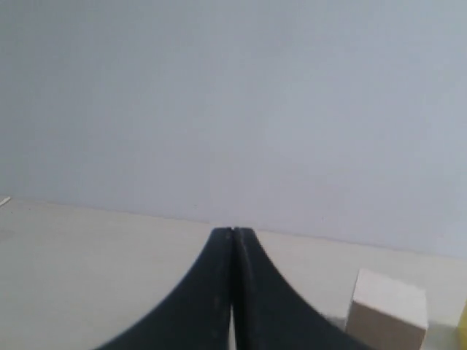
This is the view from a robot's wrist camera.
I need the distance between the fingertips and the smallest bare wood cube at (388, 316). (Unit: cm) Round it. Say it as you would aloud. -> thirty-six centimetres
